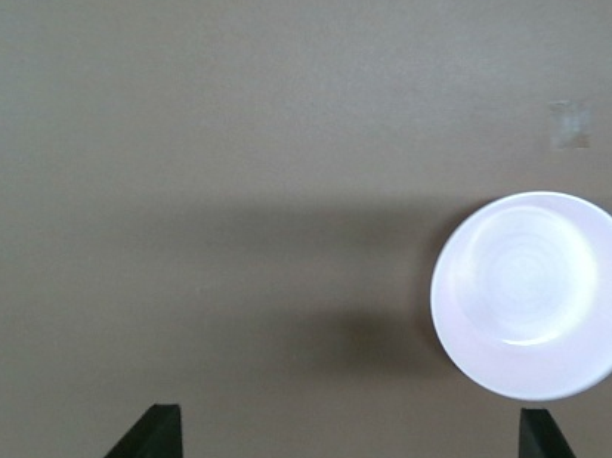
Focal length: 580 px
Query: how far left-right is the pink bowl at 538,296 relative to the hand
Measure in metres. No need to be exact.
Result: right 0.11 metres
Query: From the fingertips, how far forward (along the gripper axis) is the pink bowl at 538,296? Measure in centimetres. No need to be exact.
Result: approximately 20 centimetres
